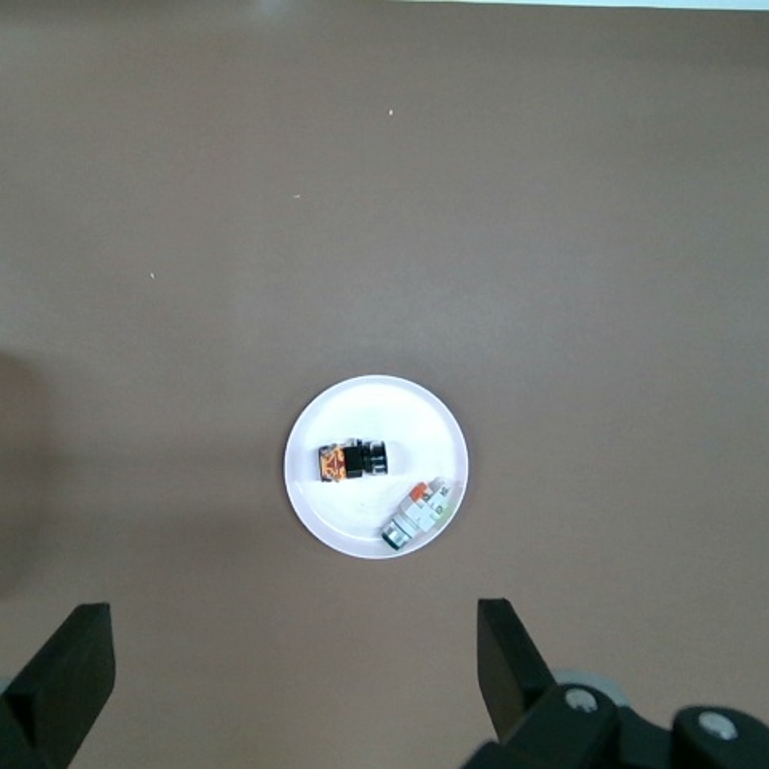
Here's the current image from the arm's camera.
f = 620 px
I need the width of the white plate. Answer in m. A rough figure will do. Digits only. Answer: 0.18
